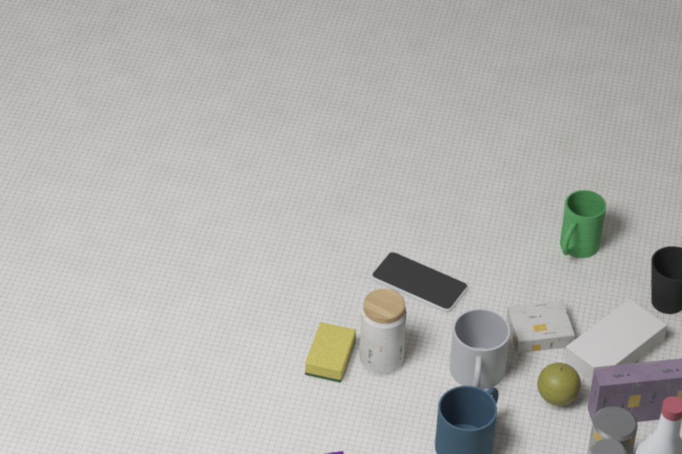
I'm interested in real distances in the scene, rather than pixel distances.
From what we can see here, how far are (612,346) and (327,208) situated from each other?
0.565 meters

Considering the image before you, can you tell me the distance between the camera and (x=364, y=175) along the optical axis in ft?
11.479

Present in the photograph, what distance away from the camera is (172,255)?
3.352m

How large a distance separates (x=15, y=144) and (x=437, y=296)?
811mm

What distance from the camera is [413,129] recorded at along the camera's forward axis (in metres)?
3.587

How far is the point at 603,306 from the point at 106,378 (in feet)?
2.665

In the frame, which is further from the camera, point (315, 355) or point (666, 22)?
point (666, 22)

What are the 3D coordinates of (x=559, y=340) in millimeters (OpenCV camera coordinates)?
(347, 181, 3208)

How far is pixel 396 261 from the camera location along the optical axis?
334.1 cm

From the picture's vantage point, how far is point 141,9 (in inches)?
150.03

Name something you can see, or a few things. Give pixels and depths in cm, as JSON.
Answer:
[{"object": "mug", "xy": [466, 421], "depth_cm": 309.5}, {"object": "jar", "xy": [383, 330], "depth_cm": 309.9}]

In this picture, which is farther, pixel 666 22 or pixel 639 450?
pixel 666 22

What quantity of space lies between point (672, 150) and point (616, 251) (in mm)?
281

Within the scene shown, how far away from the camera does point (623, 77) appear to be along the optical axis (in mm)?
3700

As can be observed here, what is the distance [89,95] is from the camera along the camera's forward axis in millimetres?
3633

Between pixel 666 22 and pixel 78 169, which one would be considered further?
pixel 666 22

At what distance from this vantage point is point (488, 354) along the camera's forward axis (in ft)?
10.167

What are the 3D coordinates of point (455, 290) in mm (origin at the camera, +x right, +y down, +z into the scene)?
(187, 104, 3297)
